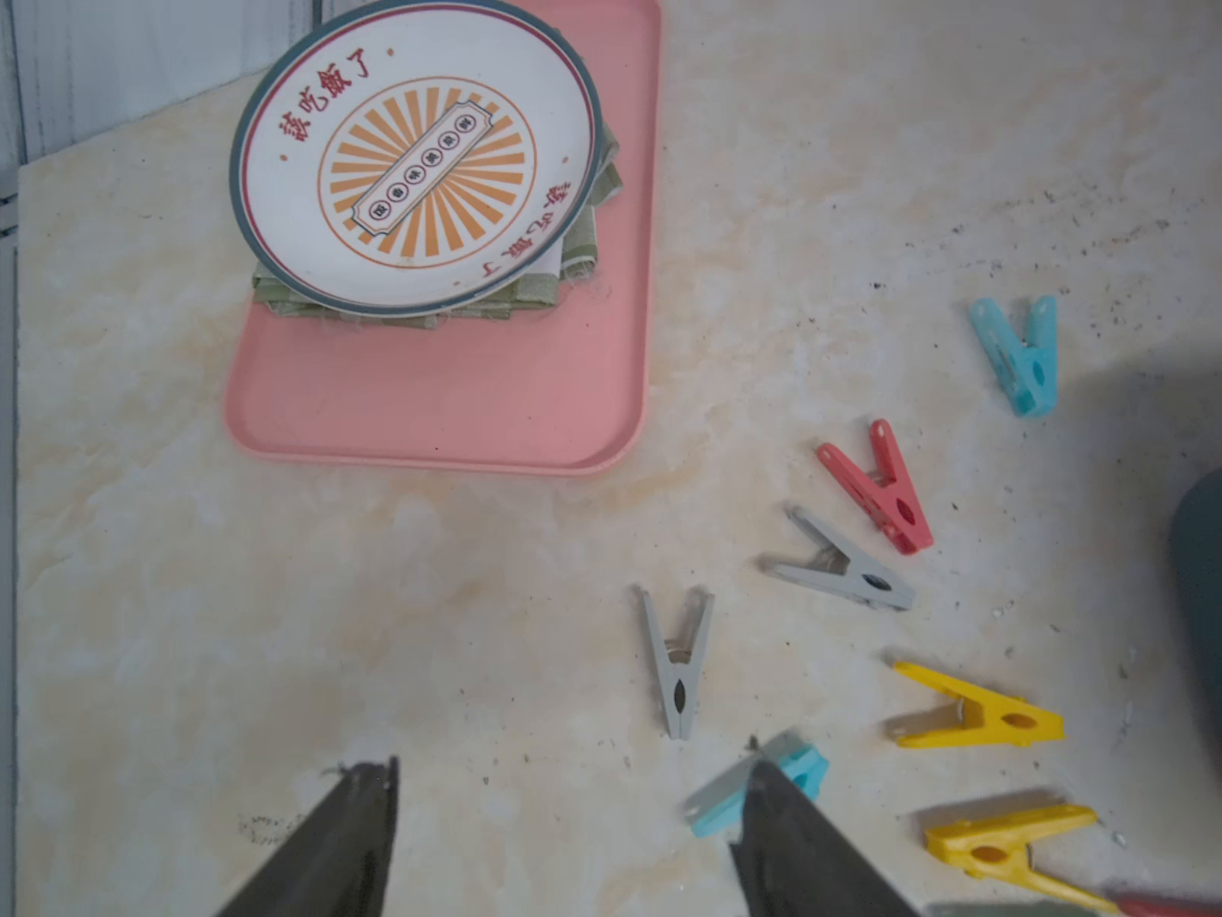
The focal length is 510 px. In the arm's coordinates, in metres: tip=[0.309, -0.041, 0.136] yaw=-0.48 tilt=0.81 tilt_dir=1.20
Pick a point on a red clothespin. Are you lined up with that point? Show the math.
Red clothespin: pixel (884, 494)
Where the gripper would land, going straight down: (581, 719)
Error right in the image ~ 0.131 m
Error up in the image ~ 0.083 m
Image right, in the arm's axes = (cos(yaw), sin(yaw)) = (cos(-0.48), sin(-0.48)) = (0.887, -0.462)
Image up, in the arm's axes = (-sin(yaw), cos(yaw)) = (0.462, 0.887)
Move = error right * image right + error up * image up = 0.131 * (0.887, -0.462) + 0.083 * (0.462, 0.887) = (0.155, 0.013) m
New position = tip + move = (0.309, -0.041) + (0.155, 0.013) = (0.464, -0.028) m
Distance to move = sqrt(0.155**2 + 0.013**2) = 0.156 m
Lined up (within 0.02 m)? 0.156 >= 0.02, so no
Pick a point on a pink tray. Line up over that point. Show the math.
Pink tray: pixel (522, 396)
Where the gripper would land, going straight down: (581, 719)
Error right in the image ~ -0.025 m
Error up in the image ~ 0.140 m
Image right, in the arm's axes = (cos(yaw), sin(yaw)) = (cos(-0.48), sin(-0.48)) = (0.887, -0.462)
Image up, in the arm's axes = (-sin(yaw), cos(yaw)) = (0.462, 0.887)
Move = error right * image right + error up * image up = -0.025 * (0.887, -0.462) + 0.140 * (0.462, 0.887) = (0.043, 0.136) m
New position = tip + move = (0.309, -0.041) + (0.043, 0.136) = (0.352, 0.095) m
Distance to move = sqrt(0.043**2 + 0.136**2) = 0.143 m
Lined up to begin with (within 0.02 m)? 0.143 >= 0.02, so no
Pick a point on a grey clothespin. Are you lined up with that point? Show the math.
Grey clothespin: pixel (843, 571)
Where the gripper would land, going straight down: (581, 719)
Error right in the image ~ 0.112 m
Error up in the image ~ 0.055 m
Image right, in the arm's axes = (cos(yaw), sin(yaw)) = (cos(-0.48), sin(-0.48)) = (0.887, -0.462)
Image up, in the arm's axes = (-sin(yaw), cos(yaw)) = (0.462, 0.887)
Move = error right * image right + error up * image up = 0.112 * (0.887, -0.462) + 0.055 * (0.462, 0.887) = (0.125, -0.003) m
New position = tip + move = (0.309, -0.041) + (0.125, -0.003) = (0.434, -0.044) m
Distance to move = sqrt(0.125**2 + (-0.003)**2) = 0.125 m
Lined up (within 0.02 m)? 0.125 >= 0.02, so no
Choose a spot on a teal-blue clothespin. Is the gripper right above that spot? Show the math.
Teal-blue clothespin: pixel (1026, 361)
Where the gripper would land, going straight down: (581, 719)
Error right in the image ~ 0.201 m
Error up in the image ~ 0.138 m
Image right, in the arm's axes = (cos(yaw), sin(yaw)) = (cos(-0.48), sin(-0.48)) = (0.887, -0.462)
Image up, in the arm's axes = (-sin(yaw), cos(yaw)) = (0.462, 0.887)
Move = error right * image right + error up * image up = 0.201 * (0.887, -0.462) + 0.138 * (0.462, 0.887) = (0.242, 0.030) m
New position = tip + move = (0.309, -0.041) + (0.242, 0.030) = (0.551, -0.011) m
Distance to move = sqrt(0.242**2 + 0.030**2) = 0.244 m
Lined up (within 0.02 m)? 0.244 >= 0.02, so no
